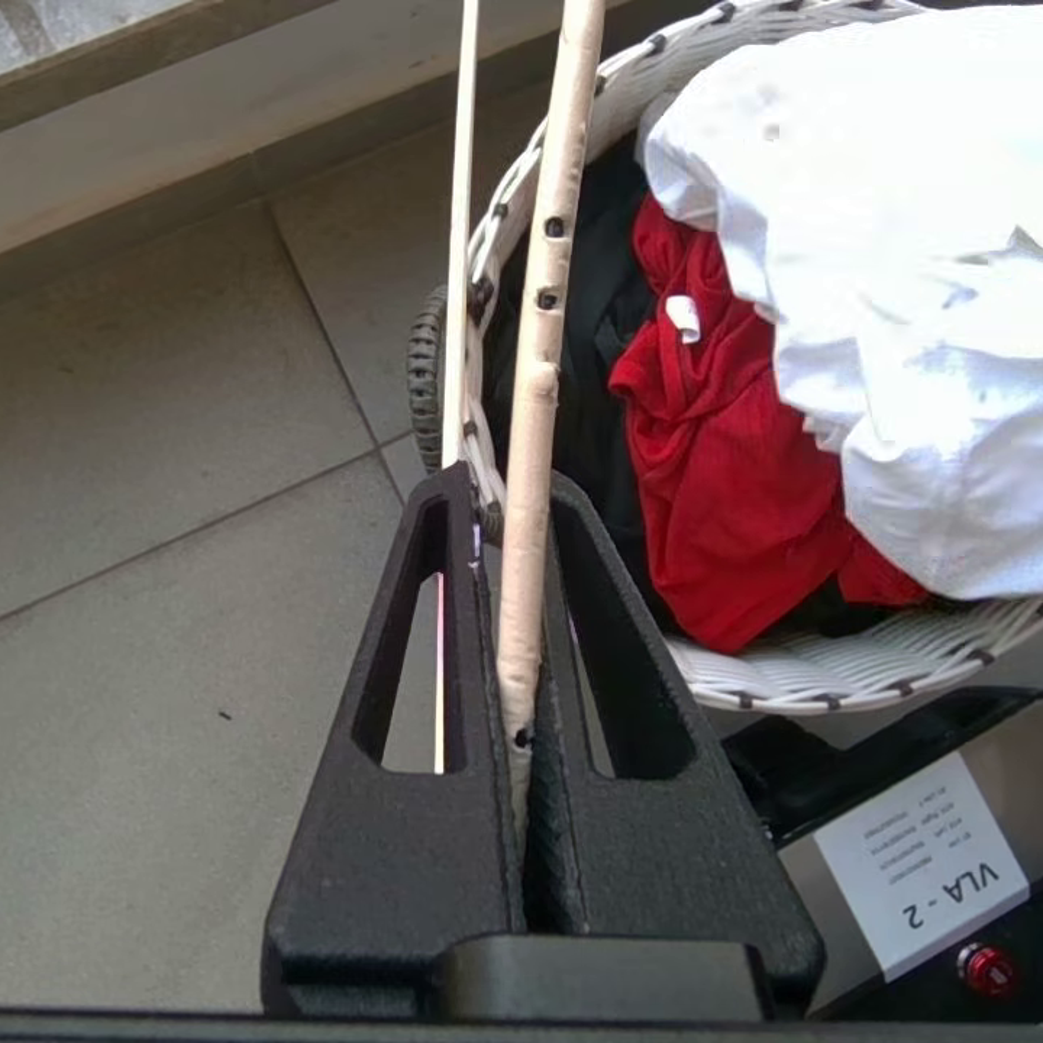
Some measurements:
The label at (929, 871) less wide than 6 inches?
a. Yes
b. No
a
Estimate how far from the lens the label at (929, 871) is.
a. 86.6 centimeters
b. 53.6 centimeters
b
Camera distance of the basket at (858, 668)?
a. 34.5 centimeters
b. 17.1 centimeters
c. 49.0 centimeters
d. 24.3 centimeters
c
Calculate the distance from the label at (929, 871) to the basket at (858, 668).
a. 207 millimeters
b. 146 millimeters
b
